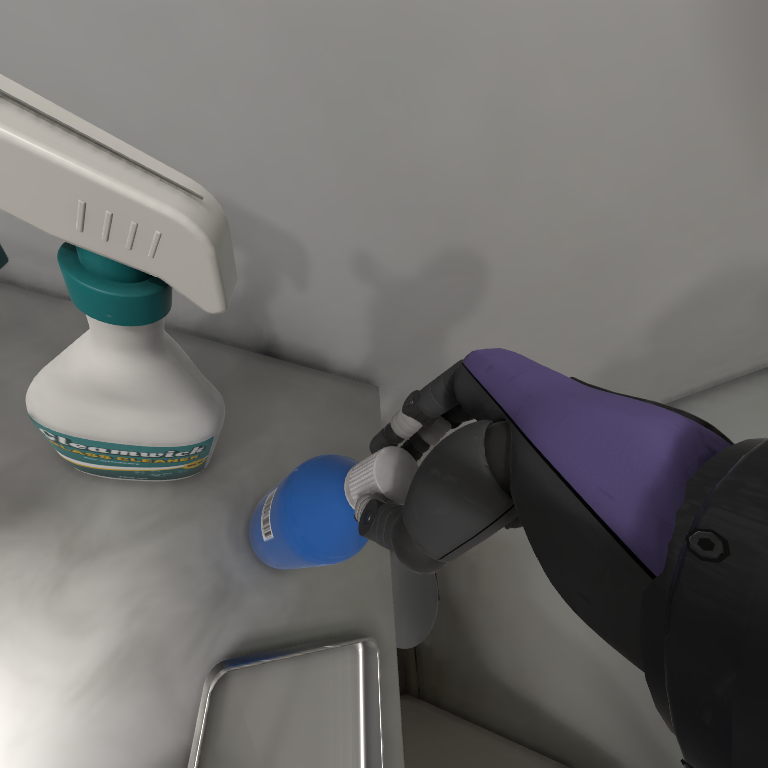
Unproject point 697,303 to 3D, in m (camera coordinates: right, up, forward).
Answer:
(0.402, 0.103, 0.364)

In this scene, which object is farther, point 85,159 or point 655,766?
point 655,766

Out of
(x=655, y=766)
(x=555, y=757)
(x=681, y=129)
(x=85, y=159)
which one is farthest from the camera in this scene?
(x=555, y=757)

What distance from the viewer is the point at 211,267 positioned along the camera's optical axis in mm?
102

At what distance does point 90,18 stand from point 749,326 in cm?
74.2

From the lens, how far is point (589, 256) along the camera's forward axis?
0.295 m

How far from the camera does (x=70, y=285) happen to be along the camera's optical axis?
10.3 centimetres

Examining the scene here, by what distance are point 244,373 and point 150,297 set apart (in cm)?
26.0

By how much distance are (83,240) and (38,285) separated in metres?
0.315

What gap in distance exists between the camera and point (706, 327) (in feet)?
1.332

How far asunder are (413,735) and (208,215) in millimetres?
1205

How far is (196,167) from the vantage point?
0.687ft

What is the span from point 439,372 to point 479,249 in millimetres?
211

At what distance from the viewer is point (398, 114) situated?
0.631 feet

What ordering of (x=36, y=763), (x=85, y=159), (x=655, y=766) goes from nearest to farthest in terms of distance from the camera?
1. (x=85, y=159)
2. (x=36, y=763)
3. (x=655, y=766)

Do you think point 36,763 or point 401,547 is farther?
point 36,763

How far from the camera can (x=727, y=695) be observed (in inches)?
1.23

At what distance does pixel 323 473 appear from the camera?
0.654ft

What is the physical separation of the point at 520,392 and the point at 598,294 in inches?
13.99

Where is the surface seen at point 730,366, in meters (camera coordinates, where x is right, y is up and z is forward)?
(0.613, 0.031, 0.502)

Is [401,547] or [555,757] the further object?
[555,757]

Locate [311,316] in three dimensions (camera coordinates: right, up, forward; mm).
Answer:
(-87, 81, 339)

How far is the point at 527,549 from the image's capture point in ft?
2.578
